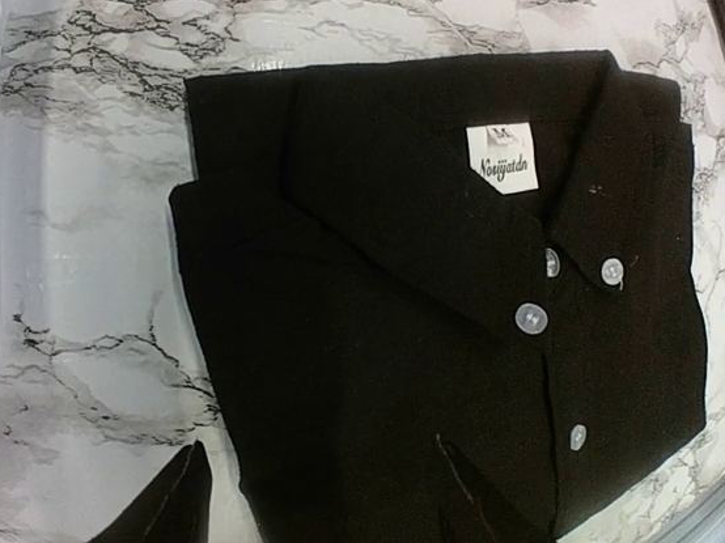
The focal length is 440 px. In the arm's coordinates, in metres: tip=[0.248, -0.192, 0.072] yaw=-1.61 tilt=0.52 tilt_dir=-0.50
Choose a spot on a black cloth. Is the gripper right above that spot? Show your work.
Black cloth: at (360, 274)
Going straight down, the gripper lands at: (287, 411)
Offset right in the image ≈ 0.023 m
Offset up in the image ≈ 0.043 m
Image right, in the arm's axes = (cos(yaw), sin(yaw)) = (cos(-1.61), sin(-1.61)) = (-0.039, -0.999)
Image up, in the arm's axes = (-sin(yaw), cos(yaw)) = (0.999, -0.039)
Move = offset right × image right + offset up × image up = 0.023 × (-0.039, -0.999) + 0.043 × (0.999, -0.039) = (0.042, -0.025) m
Target = tip + move = (0.248, -0.192) + (0.042, -0.025) = (0.290, -0.217) m
Length of the move = √(0.042² + (-0.025)²) = 0.049 m
Lined up (within 0.02 m)? 0.049 ≥ 0.02, so no
